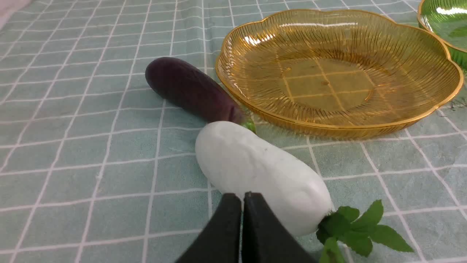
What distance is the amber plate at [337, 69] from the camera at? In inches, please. Around 15.9 in.
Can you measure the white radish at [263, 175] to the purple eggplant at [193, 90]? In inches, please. Around 5.5 in.
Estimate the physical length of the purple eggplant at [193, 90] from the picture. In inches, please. Around 5.2 in.
